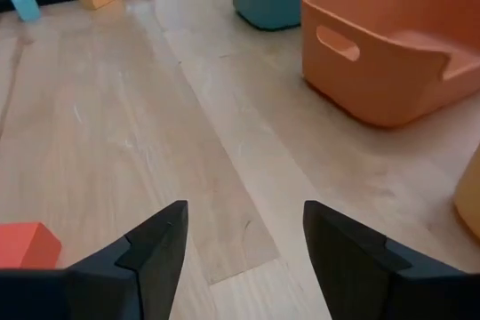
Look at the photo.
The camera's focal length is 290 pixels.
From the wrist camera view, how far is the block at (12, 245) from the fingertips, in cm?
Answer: 13.5 cm
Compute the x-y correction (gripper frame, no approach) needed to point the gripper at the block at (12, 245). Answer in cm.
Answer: 12.3 cm left, then 4.2 cm down
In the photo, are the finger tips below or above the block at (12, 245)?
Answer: above
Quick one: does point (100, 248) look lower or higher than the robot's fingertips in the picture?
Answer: lower
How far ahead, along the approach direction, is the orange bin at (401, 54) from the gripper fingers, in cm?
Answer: 10.4 cm
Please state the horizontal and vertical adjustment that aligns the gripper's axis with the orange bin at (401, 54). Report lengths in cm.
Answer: 10.9 cm right, then 5.6 cm up
